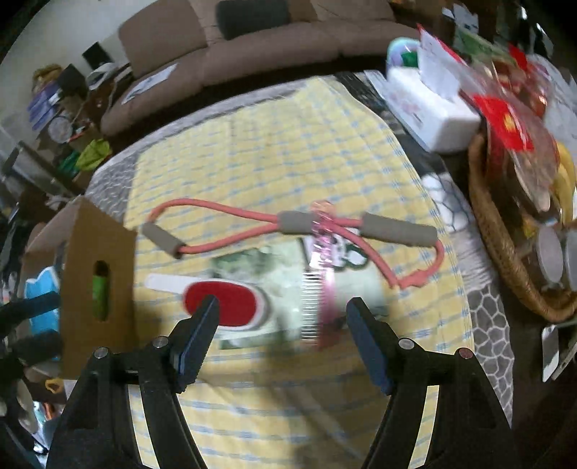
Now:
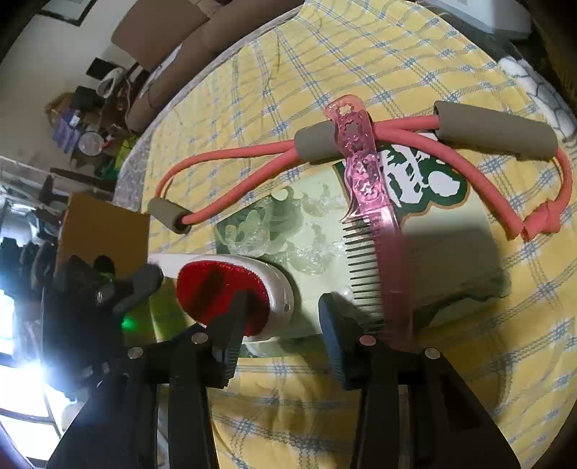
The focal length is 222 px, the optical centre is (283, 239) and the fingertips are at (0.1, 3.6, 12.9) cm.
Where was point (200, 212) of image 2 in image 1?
[196, 247]
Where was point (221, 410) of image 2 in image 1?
[220, 380]
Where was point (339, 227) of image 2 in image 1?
[300, 274]
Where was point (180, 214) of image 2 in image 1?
[178, 245]
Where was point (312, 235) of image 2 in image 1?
[282, 276]
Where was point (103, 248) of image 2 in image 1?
[100, 254]
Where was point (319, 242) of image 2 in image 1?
[286, 280]
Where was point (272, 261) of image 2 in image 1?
[258, 287]
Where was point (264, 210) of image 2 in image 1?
[252, 257]
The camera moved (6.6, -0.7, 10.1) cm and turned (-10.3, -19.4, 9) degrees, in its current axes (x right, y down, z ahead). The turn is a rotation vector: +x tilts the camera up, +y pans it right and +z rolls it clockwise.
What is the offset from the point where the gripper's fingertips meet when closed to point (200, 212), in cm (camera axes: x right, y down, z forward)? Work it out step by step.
Match in image 1: (196, 247)
Lens distortion: small
Corrected for the turn = (196, 247) rotated by (10.3, 19.4, -9) degrees = (274, 214)
Parallax in x = 274 - 200 = 74 px
Pixels from centre = 274 - 283 = -9 px
Depth = (focal length * move right - pixels from centre * move ahead) / parallax = (222 * 6.6 - (-9) * 10.1) / 74 = (1465.2 - (-90.9)) / 74 = 1556.1 / 74 = 21.0 cm
Right of the camera ~ -8.3 cm
Down from the camera ~ -2.7 cm
From the fingertips = (right, down, depth) - fingertips = (-8.3, -2.7, 21.0) - (0.1, 3.6, 12.9) = (-8.4, -6.3, 8.1) cm
Between the fingers? no
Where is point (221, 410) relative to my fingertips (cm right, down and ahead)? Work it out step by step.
Match in image 1: (220, 380)
Lens distortion: too large to triangulate
Estimated depth ~ 11.6 cm
Right of the camera ~ -4.3 cm
Down from the camera ~ 11.9 cm
From the fingertips = (right, down, depth) - fingertips = (-4.3, 11.9, 11.6) - (0.1, 3.6, 12.9) = (-4.4, 8.3, -1.3) cm
Between the fingers? no
